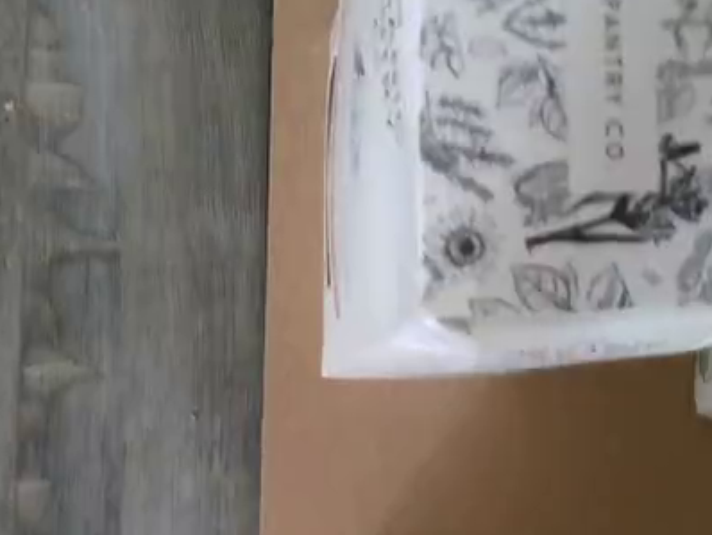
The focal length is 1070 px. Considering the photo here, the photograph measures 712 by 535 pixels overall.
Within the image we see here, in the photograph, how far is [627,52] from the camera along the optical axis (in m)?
0.186

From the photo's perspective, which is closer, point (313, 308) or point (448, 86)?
point (448, 86)

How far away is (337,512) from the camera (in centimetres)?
35.1

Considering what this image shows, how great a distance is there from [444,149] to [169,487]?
26.7cm

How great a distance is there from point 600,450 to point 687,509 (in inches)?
1.34

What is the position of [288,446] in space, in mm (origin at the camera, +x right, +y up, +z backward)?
(-22, -59, -353)

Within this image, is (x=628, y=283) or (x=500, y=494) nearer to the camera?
(x=628, y=283)

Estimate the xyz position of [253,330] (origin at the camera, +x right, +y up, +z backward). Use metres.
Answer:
(-0.041, -0.025, -0.428)

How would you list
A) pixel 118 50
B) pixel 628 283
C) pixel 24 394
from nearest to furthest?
1. pixel 628 283
2. pixel 24 394
3. pixel 118 50

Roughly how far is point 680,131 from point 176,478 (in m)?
0.281

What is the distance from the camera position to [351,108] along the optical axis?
262 mm

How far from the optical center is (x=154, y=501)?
1.349ft

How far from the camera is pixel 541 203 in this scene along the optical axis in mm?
181

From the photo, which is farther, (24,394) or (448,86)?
(24,394)

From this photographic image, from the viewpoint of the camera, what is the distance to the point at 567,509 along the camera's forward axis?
359 millimetres

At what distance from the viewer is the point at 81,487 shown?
40.8 centimetres

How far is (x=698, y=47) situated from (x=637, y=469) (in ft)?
0.681

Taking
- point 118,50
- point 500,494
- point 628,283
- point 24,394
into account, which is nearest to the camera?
point 628,283

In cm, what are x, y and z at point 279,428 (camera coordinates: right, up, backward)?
(-2.5, -5.3, -35.4)

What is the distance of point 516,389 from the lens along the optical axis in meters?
0.364

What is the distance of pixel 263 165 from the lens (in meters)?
0.439

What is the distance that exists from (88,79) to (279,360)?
154 mm

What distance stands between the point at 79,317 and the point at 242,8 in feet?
0.470
